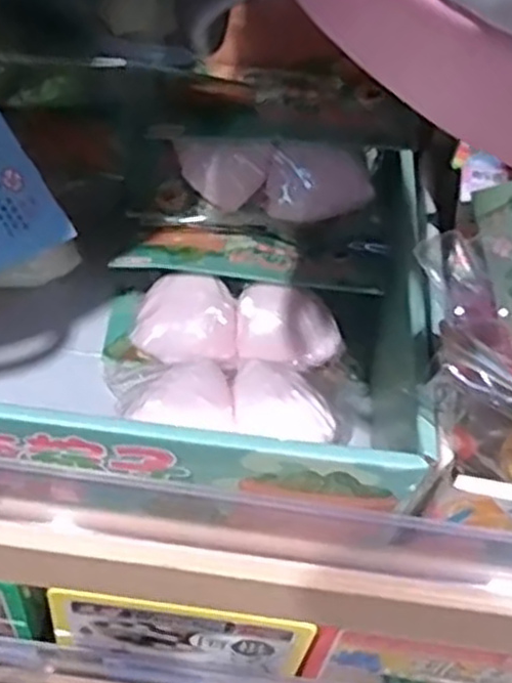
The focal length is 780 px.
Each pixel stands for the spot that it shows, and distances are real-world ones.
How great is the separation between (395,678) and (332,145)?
285 mm

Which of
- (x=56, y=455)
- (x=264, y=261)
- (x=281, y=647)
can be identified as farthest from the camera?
(x=281, y=647)

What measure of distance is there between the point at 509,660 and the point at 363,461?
211 millimetres

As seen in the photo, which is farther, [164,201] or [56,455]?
[164,201]

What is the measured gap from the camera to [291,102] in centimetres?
35.5

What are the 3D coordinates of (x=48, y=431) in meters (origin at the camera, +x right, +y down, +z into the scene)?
(-0.069, 0.030, 0.254)

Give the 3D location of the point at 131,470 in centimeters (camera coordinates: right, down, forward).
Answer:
(-4.4, 4.6, 27.2)

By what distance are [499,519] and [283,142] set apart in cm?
18.1

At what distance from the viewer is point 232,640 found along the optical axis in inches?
15.96

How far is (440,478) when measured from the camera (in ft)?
0.89

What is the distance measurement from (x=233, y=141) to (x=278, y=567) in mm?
182

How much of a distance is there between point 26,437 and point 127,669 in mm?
232

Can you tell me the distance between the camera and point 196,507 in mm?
292

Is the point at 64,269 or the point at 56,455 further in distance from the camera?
the point at 64,269

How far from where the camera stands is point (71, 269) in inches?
14.51

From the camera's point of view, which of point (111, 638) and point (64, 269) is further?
point (111, 638)

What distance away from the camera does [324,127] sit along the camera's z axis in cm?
35.1

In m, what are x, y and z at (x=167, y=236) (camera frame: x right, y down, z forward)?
(-0.041, -0.048, 0.363)

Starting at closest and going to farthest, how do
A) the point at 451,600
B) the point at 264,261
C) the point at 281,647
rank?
the point at 451,600
the point at 264,261
the point at 281,647

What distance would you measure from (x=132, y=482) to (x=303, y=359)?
10.1 centimetres

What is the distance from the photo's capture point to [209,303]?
33.9 centimetres

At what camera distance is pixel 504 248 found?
0.32 metres

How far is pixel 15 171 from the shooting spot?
11.25 inches
